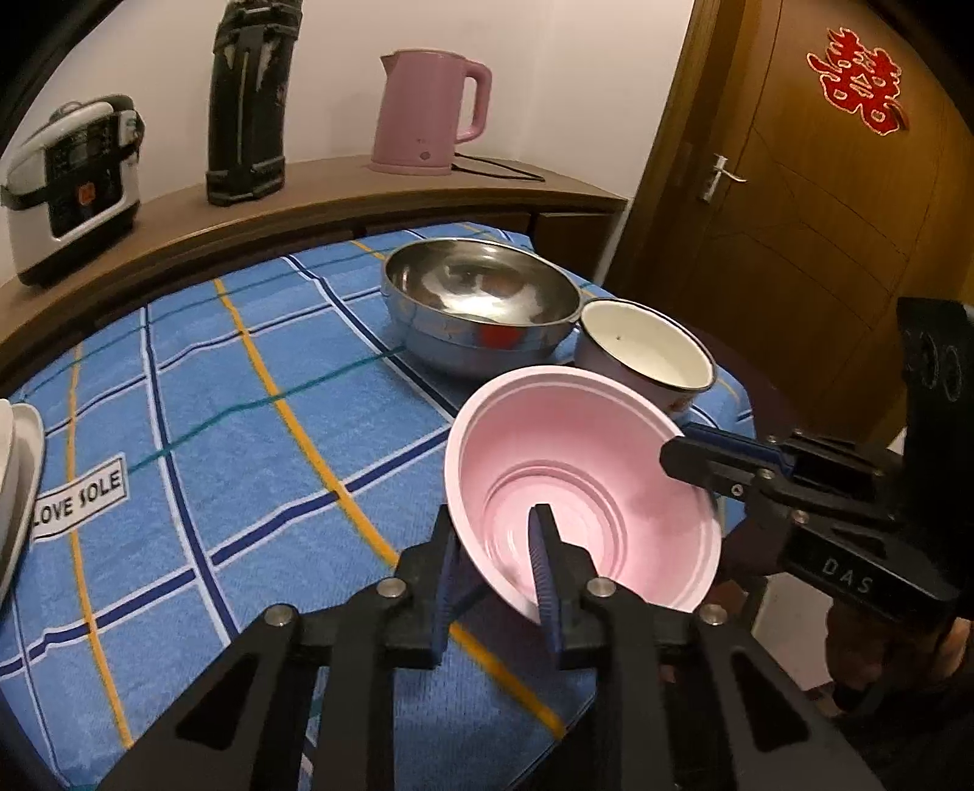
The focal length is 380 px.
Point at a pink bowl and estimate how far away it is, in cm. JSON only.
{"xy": [570, 440], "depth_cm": 18.1}
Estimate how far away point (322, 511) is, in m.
0.156
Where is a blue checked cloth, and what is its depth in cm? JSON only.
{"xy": [228, 526], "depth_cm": 13.7}
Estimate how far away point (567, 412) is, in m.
0.175
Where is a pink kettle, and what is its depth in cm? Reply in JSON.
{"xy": [417, 135], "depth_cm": 45.8}
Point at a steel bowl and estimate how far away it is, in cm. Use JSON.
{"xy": [478, 308], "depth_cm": 26.9}
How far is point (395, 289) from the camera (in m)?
0.186
